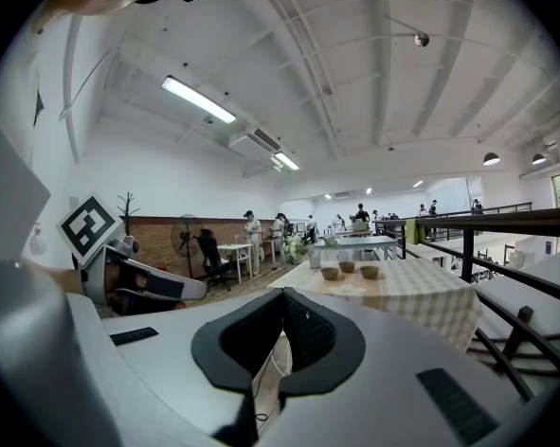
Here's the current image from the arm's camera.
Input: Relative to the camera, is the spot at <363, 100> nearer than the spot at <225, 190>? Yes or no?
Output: yes
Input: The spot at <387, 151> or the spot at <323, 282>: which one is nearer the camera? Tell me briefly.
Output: the spot at <323, 282>
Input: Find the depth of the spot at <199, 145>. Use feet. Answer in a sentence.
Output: The depth is 9.4 feet.
